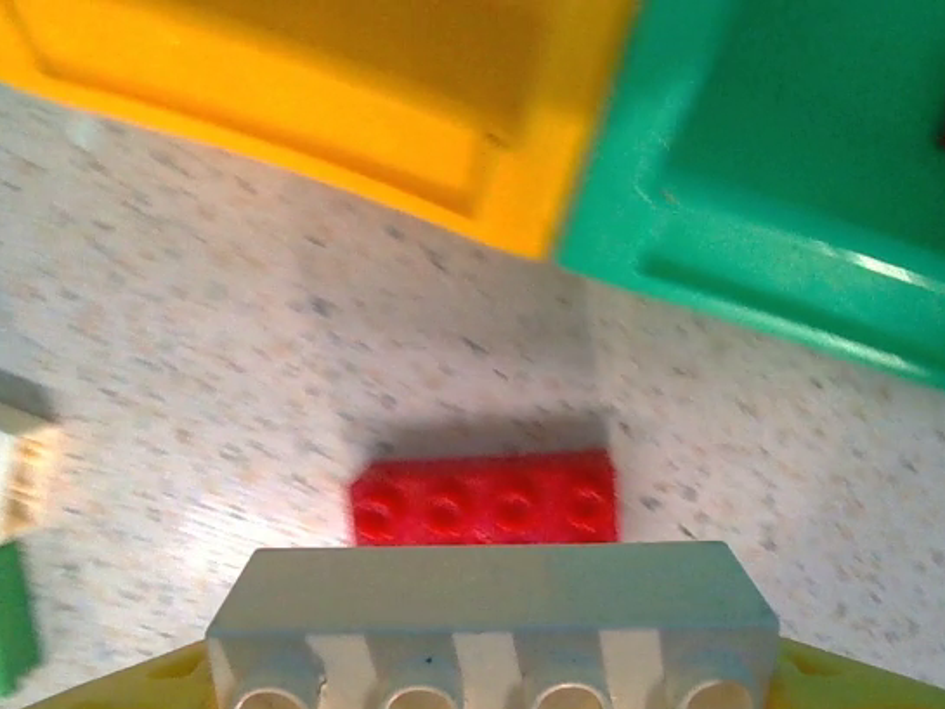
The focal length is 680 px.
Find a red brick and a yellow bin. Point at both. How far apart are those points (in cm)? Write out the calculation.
Red brick: pixel (482, 500), depth ≈ 15.6 cm
Yellow bin: pixel (453, 156), depth ≈ 12.2 cm
Gap in the image plane ≈ 6.6 cm
Depth gap = 15.6 - 12.2 = 3.4 cm
Distance = sqrt(gap in the image plane^2 + depth gap^2) = sqrt(6.6^2 + 3.4^2) = 7.4 cm
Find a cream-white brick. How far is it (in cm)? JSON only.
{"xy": [489, 607], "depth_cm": 7.7}
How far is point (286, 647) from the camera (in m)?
0.074
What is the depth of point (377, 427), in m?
0.176
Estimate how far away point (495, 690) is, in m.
0.075
